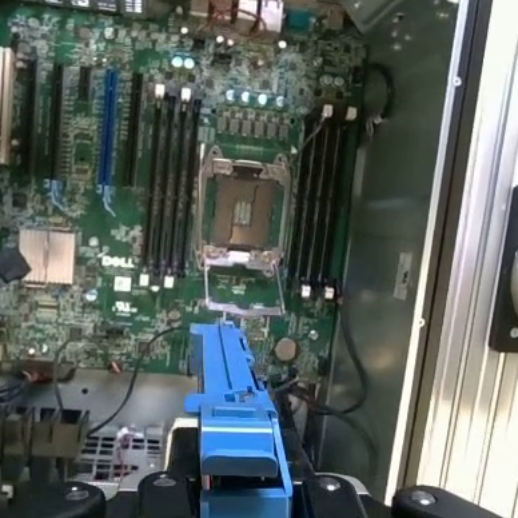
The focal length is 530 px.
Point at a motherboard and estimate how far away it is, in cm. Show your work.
Pixel: (163, 156)
Endpoints: (150, 336), (164, 16)
Size in pixels = √((164 - 150)² + (336 - 16)²) = 320 px
True size ≈ 26.2 cm
Distance from the camera = focal length · true size / size in pixels = 530 · 26.2 / 320 = 43.4 cm
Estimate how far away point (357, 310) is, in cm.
41.9
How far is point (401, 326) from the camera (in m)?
0.335
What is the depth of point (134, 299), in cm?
44.9
